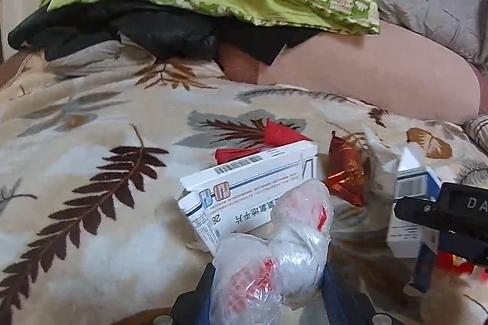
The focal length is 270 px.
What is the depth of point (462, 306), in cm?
18.6
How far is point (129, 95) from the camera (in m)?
0.322
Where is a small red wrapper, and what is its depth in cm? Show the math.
Location: (345, 169)
Edge pixels: (327, 168), (363, 169)
Size in pixels = sqrt((363 - 327)**2 + (169 - 168)**2) = 36 px
Real size ~ 3.5 cm
Depth = focal length * real size / size in pixels = 270 * 3.5 / 36 = 26.2 cm
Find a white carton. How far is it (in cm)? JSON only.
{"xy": [234, 196], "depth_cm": 18.4}
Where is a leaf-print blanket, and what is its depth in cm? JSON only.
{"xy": [57, 232], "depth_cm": 15.1}
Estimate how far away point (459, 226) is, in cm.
12.4
